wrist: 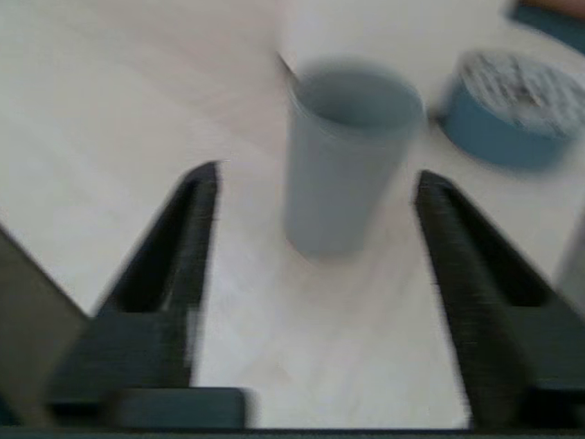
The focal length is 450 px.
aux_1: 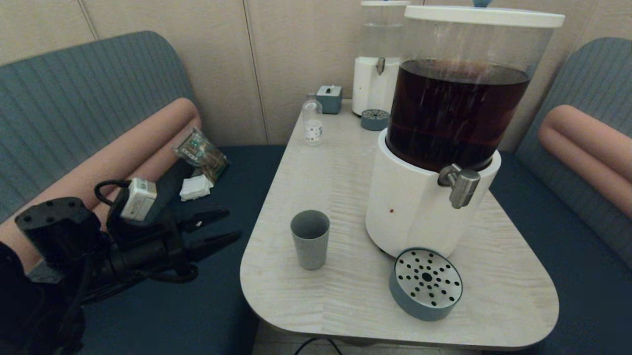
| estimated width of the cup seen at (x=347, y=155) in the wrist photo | 7.0 centimeters. |
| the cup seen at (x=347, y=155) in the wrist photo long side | 13.5 centimeters. |
